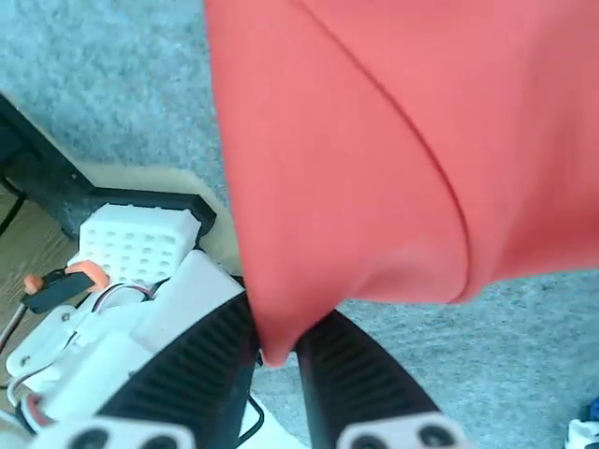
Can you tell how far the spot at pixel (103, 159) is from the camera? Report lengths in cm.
19.5 cm
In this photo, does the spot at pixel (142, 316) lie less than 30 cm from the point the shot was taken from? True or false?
True
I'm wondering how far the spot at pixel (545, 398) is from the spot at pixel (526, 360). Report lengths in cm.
3.1 cm
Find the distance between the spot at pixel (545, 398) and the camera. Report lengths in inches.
8.3 in
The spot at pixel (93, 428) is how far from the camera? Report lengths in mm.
70 mm
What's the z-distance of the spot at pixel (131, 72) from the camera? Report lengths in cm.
16.2 cm
